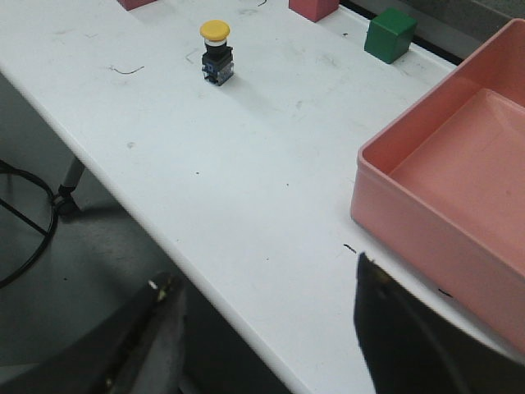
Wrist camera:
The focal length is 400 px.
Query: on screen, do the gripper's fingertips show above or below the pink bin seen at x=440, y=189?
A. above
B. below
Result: B
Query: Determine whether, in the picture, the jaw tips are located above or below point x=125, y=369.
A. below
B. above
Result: B
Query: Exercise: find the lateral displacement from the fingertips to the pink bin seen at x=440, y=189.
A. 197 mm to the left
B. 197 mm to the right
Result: B
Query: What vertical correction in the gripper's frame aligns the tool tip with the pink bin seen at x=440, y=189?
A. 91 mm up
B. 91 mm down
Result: B
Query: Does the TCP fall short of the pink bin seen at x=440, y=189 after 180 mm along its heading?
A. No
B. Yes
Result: B
